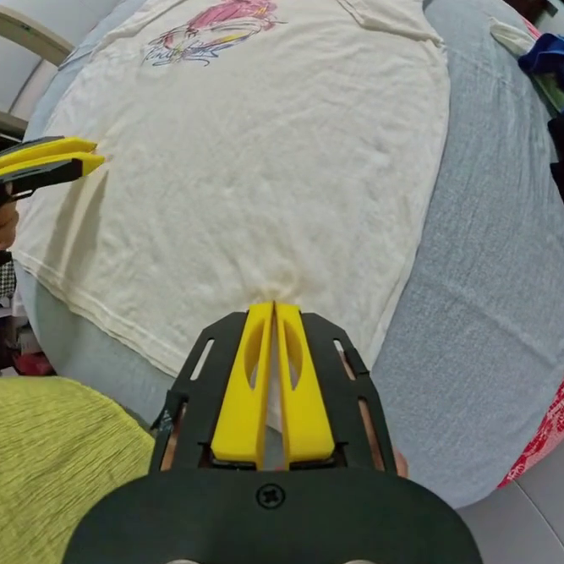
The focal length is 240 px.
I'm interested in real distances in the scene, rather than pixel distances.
Q: distance between the spot at pixel (109,271) and the spot at pixel (420,386)? Round it.
Answer:
13 inches
Seen from the camera, which is farther off, the spot at pixel (135,213) or the spot at pixel (234,509)?
Answer:
The spot at pixel (135,213)
Along the viewing direction, how far away is the spot at pixel (420,386)? Round it.
Answer:
7 inches
How far from the camera would you say the spot at pixel (109,271) is? Round it.
Answer:
9 inches
How far off is the spot at pixel (428,251) from whoever took this picture? Round it.
Answer:
7 inches
How far into the scene is the spot at pixel (119,205), counting from the camera? Round it.
Answer:
9 inches
Find the distance between the spot at pixel (428,251) and the spot at pixel (234,509). Round it.
Answer:
8 inches
Measure the straight-line distance from the spot at pixel (119,205) to the spot at pixel (238,414). Round it.
Answer:
10 inches
